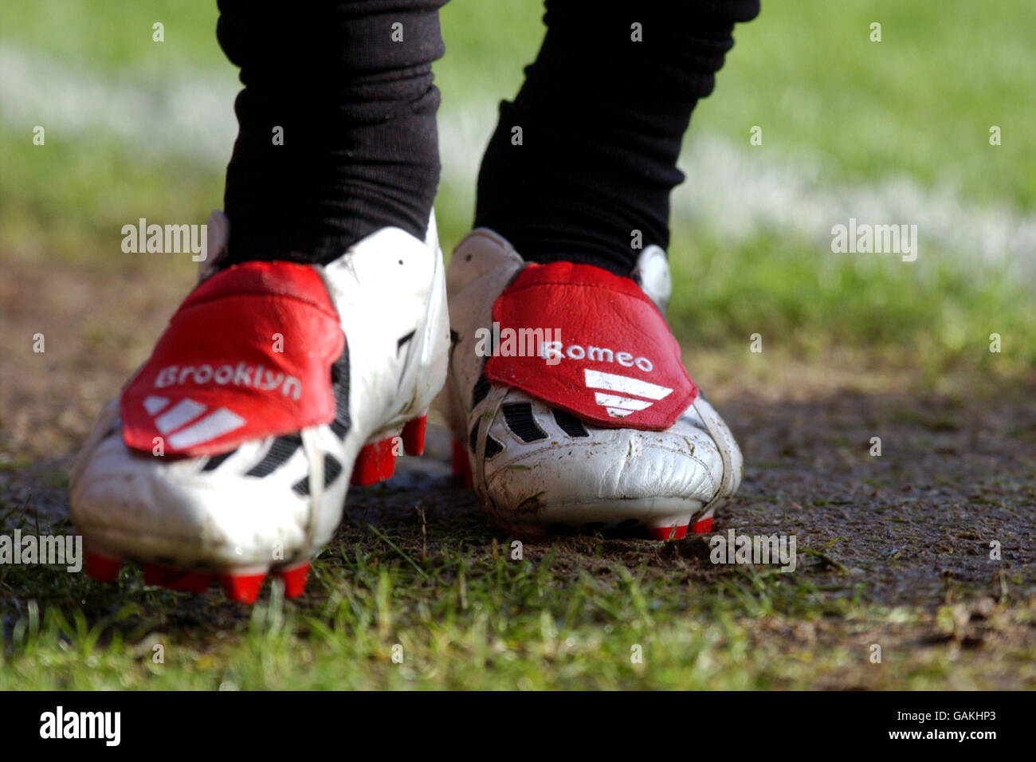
the red boot tongue seen at (x=238, y=364) observed depth: 70.8 centimetres
true distance the red boot tongue seen at (x=238, y=364) to the spot at (x=540, y=362): 15.6 centimetres
the white football boot seen at (x=265, y=414) distance to camera: 69.4 centimetres
real distance the spot at (x=250, y=229) to the white football boot seen at (x=265, y=414): 11.0 centimetres
